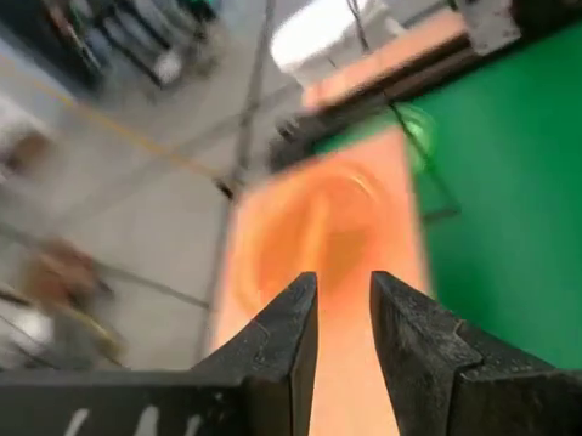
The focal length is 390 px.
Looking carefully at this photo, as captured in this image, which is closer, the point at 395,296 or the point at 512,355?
the point at 512,355

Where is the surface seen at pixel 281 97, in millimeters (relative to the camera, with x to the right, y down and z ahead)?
(-56, -721, 2370)

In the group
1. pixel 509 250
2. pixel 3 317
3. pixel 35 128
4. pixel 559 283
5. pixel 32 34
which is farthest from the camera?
pixel 35 128

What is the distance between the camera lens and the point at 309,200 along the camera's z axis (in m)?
0.335

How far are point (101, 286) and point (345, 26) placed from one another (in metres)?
2.374

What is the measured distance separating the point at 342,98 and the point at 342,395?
19.14 inches

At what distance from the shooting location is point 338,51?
44.23 inches

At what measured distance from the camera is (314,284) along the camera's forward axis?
0.092m

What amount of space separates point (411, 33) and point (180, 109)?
2942 millimetres

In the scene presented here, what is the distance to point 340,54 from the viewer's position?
1132 mm

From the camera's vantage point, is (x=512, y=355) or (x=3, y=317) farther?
(x=3, y=317)

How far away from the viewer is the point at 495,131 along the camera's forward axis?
44.5 cm

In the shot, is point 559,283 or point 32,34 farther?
point 32,34

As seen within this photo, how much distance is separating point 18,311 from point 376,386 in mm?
3453

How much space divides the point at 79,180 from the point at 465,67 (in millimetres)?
4155

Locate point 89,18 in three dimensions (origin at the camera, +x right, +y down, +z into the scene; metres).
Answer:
(-1.678, -1.661, 3.341)

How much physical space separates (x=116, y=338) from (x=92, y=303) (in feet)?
1.786

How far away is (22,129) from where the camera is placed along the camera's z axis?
466.9 centimetres

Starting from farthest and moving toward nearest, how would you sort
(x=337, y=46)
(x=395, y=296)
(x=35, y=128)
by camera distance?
(x=35, y=128) → (x=337, y=46) → (x=395, y=296)

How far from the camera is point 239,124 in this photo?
8.390 feet

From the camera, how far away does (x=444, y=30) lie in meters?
0.559

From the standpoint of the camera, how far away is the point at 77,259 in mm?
2742

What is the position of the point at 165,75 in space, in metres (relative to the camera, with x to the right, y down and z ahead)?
(-1.134, -1.291, 3.625)
